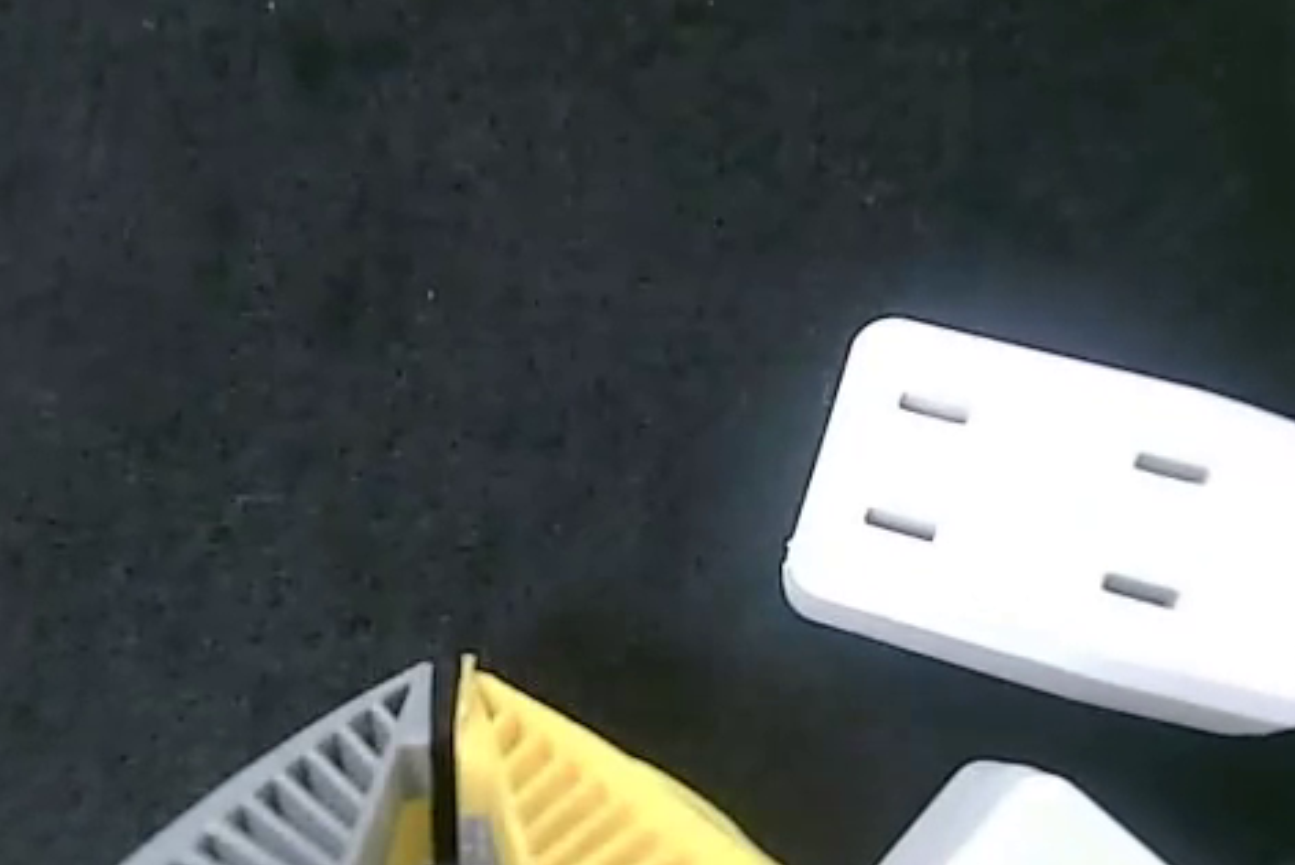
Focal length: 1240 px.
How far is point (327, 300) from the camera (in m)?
0.146
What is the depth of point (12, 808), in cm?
14.1
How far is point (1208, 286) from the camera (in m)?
0.141
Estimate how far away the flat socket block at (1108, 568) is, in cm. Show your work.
Physical span ≈ 3.1 cm
Edge pixels: (1076, 698), (1155, 381)
Span in pixels = √((1155 − 1076)² + (698 − 381)²) = 327 px
Distance = focal length × physical span / span in pixels = 1240 × 3.1 / 327 = 11.8 cm
